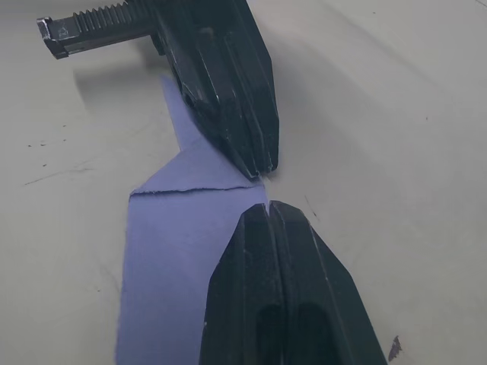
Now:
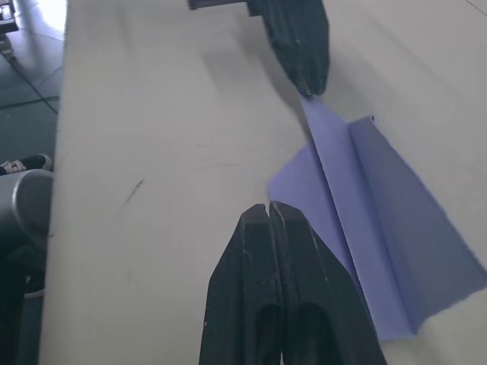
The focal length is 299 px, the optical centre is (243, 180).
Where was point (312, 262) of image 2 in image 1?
on the gripper
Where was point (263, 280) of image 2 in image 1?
on the gripper
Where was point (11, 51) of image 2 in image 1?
out of view
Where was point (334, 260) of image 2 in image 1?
on the gripper
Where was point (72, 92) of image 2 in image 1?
out of view
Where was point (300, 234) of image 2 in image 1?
on the gripper
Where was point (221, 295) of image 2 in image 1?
on the gripper
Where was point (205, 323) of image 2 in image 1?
on the gripper
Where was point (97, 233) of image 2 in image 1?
out of view
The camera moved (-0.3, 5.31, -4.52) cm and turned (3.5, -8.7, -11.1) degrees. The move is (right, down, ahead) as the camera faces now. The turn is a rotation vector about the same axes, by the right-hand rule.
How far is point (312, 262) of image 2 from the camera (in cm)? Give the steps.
Same point in image 1: it moves with the camera, so can't triangulate
Depth by eye: about 6.7 cm
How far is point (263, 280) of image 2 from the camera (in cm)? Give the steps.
Same point in image 1: it moves with the camera, so can't triangulate
Depth by eye: about 6.2 cm
